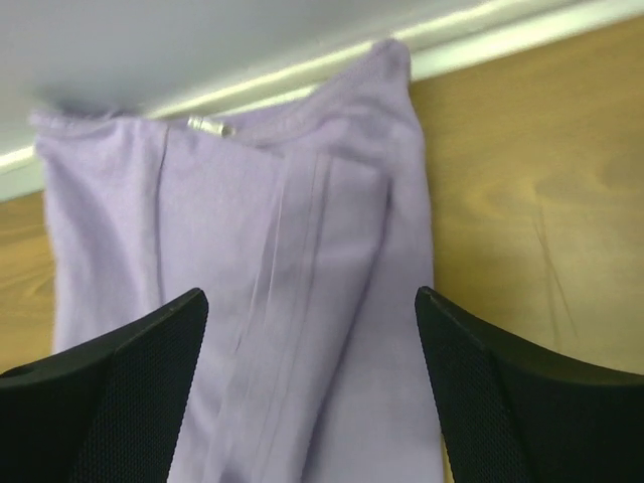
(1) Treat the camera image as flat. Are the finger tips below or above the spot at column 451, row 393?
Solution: The finger tips appear above the spot at column 451, row 393 in the camera image.
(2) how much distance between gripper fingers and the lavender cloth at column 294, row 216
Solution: 5.9 cm in a straight line.
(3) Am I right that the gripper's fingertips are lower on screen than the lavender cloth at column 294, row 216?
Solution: Yes.
